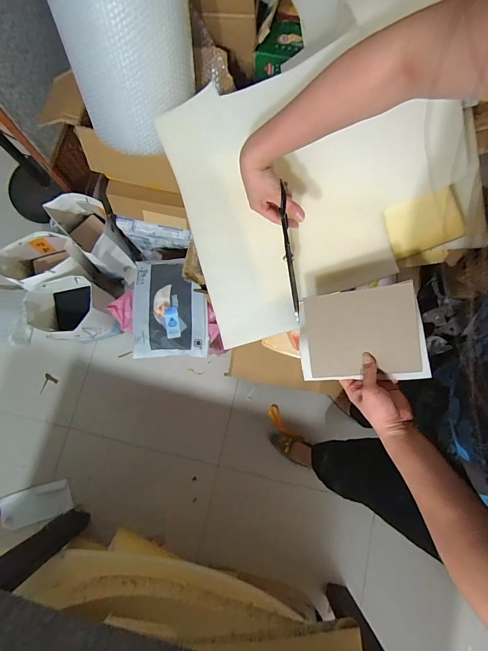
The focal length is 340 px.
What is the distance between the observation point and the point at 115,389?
1.325 meters

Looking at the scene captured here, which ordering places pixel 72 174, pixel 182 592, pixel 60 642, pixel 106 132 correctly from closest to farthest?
pixel 60 642, pixel 106 132, pixel 182 592, pixel 72 174

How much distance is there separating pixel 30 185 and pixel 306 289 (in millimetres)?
1377

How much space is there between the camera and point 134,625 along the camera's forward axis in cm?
64.4

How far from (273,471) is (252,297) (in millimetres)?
871

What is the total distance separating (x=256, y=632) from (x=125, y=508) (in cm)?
60.6

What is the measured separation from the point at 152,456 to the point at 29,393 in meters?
0.525

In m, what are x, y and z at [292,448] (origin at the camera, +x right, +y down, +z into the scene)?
(0.179, 0.452, 1.239)

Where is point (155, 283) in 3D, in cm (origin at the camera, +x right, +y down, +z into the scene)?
(-28.0, -13.3, 107.0)

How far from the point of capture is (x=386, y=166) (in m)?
0.595

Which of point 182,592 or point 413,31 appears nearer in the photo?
point 413,31

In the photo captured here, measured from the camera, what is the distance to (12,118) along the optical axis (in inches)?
39.30

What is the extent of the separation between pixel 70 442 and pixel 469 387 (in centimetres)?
136.1

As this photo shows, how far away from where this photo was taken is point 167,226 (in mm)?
1077

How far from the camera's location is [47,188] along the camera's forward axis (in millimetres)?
1453

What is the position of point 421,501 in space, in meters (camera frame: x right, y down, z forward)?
(0.213, 0.210, 0.403)

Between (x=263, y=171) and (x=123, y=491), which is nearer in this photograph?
(x=263, y=171)

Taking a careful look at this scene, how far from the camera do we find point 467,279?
85.7 cm

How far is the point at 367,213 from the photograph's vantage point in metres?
0.625

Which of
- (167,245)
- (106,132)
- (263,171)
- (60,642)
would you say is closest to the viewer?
(263,171)

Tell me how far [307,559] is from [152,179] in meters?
1.362

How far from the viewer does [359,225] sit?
0.629 metres

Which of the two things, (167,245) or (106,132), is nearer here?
(106,132)
